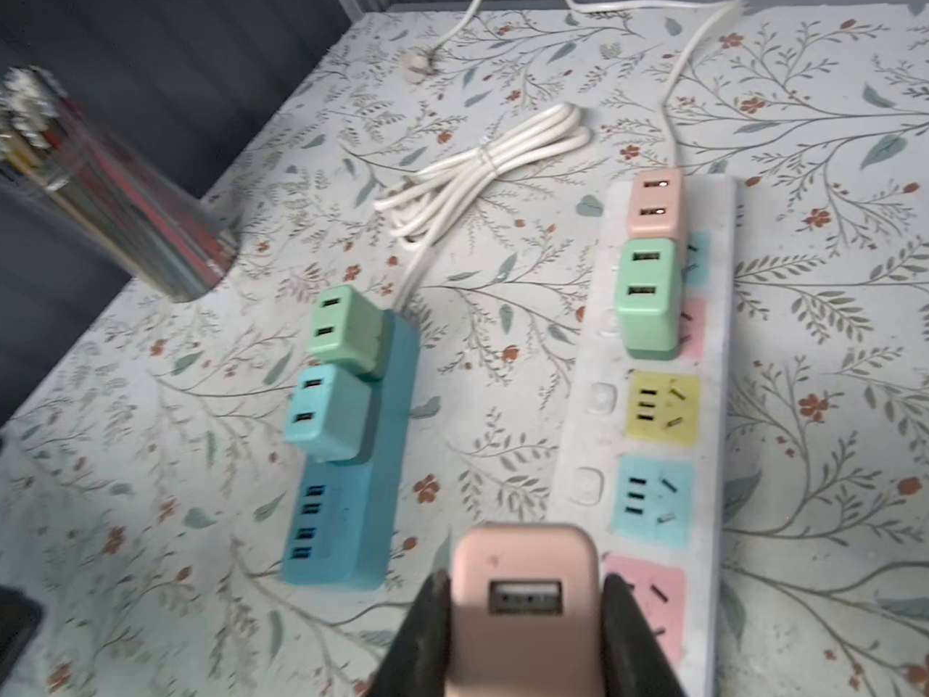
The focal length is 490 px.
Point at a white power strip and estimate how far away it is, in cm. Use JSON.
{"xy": [598, 452], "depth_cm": 24.0}
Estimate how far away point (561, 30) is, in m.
0.481
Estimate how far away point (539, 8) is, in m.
0.520
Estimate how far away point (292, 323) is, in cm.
40.8
